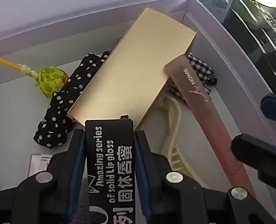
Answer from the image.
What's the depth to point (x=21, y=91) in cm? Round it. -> 18 cm
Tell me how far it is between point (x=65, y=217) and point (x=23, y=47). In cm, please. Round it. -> 14 cm
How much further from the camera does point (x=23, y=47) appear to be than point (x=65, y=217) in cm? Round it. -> 9 cm
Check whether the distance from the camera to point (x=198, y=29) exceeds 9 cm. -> Yes
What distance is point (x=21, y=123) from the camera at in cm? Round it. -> 17 cm
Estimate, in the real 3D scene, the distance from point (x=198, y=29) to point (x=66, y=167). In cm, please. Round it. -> 18 cm
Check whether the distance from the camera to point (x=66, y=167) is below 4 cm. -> No
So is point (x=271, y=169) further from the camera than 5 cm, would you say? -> Yes
